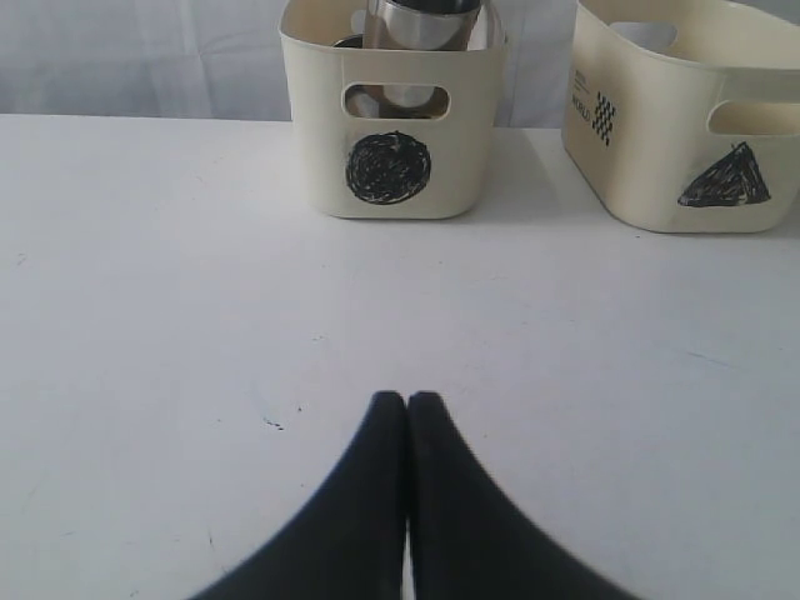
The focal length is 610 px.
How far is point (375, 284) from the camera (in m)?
0.442
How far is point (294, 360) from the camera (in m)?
0.372
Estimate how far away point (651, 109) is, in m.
0.458
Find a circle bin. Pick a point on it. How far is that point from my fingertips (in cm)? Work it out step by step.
Where the fingertips would meet: at (406, 436), depth ≈ 12.0 cm
Circle bin: at (370, 168), depth ≈ 47.9 cm
Forward = object depth − fingertip depth = 47.9 − 12.0 = 35.9 cm
Right of the fingertips ≈ -2.3 cm
Down from the fingertips ≈ -11.3 cm
Distance = √(forward² + right² + down²) = √(35.9² + (-2.3)² + (-11.3)²) = 37.7 cm
